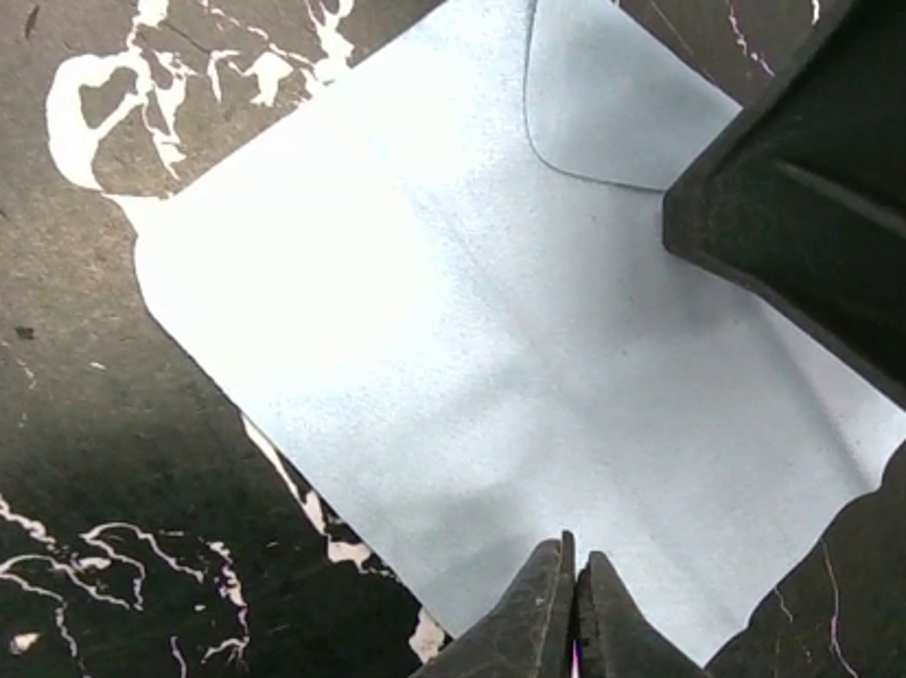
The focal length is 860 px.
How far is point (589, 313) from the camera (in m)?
0.170
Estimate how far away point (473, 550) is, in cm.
16.3
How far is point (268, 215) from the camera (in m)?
0.143
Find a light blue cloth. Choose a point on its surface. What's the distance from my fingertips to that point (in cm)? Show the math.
Where the fingertips would meet: pixel (573, 570), depth ≈ 14.9 cm
Light blue cloth: pixel (427, 281), depth ≈ 15.5 cm
Ahead = object depth - fingertip depth = 15.5 - 14.9 = 0.6 cm
Right of the fingertips ≈ -2.6 cm
Down from the fingertips ≈ -5.1 cm
Distance = √(ahead² + right² + down²) = √(0.6² + (-2.6)² + (-5.1)²) = 5.8 cm
